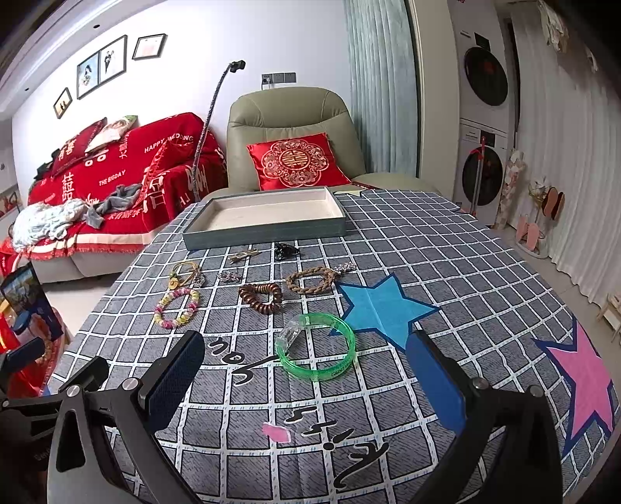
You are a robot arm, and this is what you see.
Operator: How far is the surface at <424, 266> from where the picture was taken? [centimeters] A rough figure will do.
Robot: 32 centimeters.
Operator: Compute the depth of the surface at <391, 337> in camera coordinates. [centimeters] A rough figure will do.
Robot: 22 centimeters.
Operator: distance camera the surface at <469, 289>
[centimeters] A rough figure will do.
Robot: 27 centimeters.
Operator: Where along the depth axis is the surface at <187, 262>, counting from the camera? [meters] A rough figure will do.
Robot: 0.34 meters.
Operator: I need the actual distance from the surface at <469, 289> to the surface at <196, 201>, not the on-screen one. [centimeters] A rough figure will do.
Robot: 98 centimeters.
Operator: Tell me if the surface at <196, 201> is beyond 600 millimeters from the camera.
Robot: Yep.
